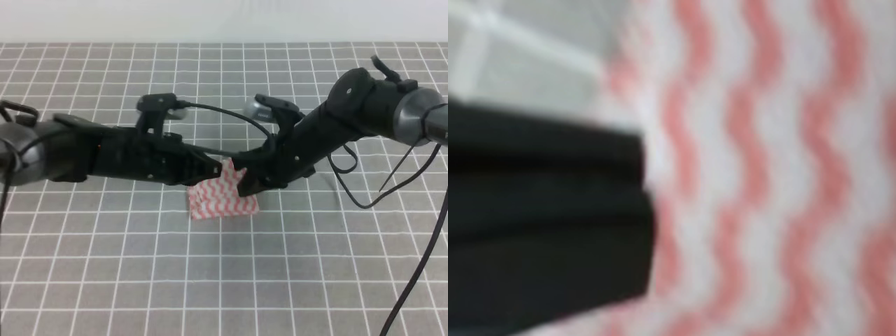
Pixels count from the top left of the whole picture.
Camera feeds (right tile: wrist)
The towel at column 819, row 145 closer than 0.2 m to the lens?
yes
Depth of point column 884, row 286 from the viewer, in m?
Roughly 0.154 m from the viewpoint.
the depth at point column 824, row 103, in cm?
15.9 cm.
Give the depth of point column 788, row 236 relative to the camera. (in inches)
6.4 in, roughly.
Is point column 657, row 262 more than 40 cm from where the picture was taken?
no
